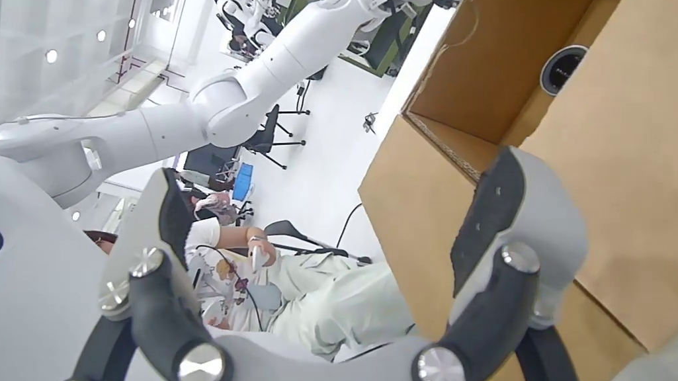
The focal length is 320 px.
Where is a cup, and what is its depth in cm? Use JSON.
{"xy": [562, 67], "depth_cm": 30.2}
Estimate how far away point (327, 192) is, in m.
2.535
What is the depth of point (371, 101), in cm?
234.8
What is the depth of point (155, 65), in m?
5.556
